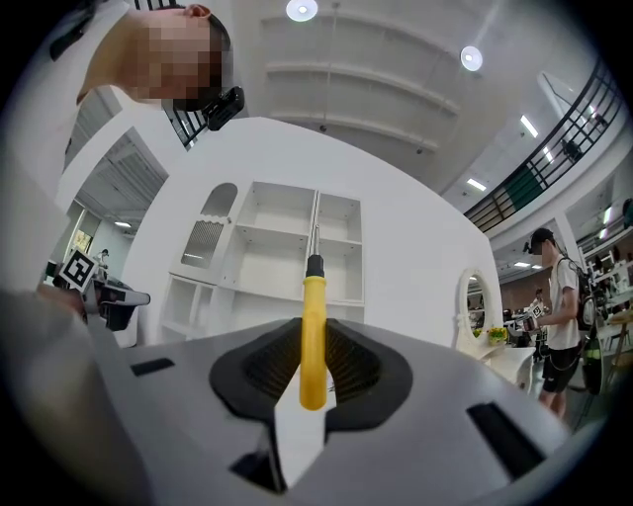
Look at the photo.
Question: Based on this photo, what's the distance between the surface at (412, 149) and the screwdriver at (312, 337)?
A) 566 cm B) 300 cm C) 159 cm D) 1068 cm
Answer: A)

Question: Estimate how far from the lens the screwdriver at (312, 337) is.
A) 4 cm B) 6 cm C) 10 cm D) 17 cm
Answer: C)

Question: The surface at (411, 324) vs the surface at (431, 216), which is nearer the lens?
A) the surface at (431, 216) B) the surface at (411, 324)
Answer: B)

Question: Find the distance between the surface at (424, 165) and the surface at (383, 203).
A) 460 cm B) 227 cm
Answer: A)

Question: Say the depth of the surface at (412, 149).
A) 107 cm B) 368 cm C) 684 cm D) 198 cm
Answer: B)

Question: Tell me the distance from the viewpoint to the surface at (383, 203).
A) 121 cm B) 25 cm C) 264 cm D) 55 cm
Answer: A)

